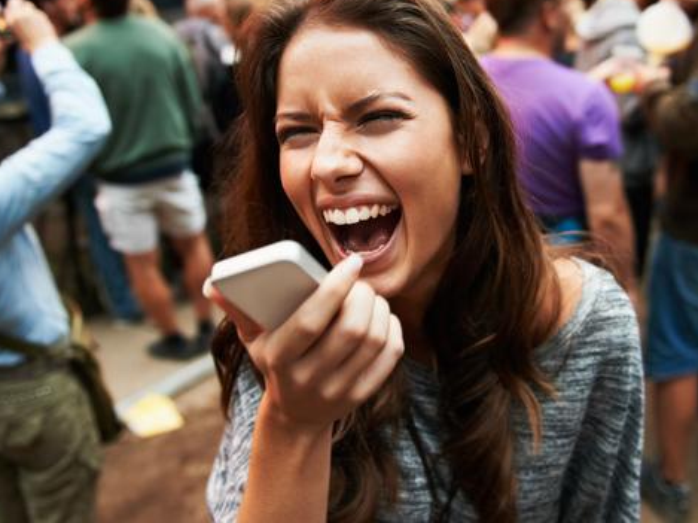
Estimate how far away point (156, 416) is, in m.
3.580
